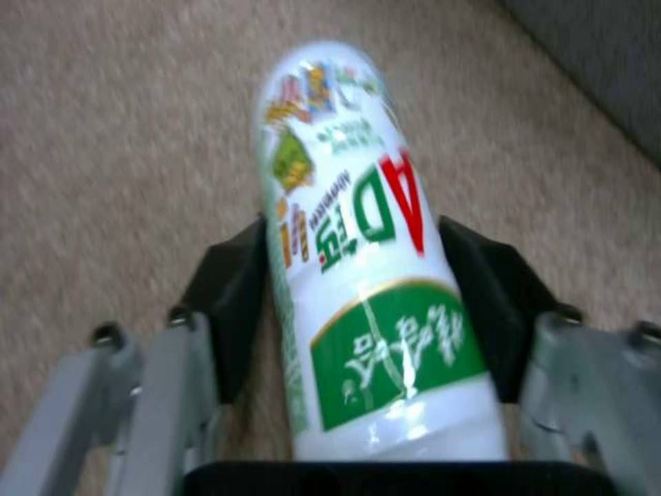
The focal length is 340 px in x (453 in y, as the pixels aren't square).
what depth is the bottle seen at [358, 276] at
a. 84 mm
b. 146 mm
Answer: a
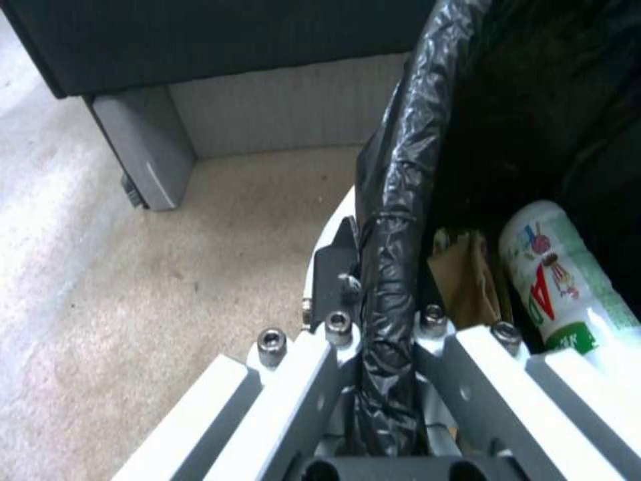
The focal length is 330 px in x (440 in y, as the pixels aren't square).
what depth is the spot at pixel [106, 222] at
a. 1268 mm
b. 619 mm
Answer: b
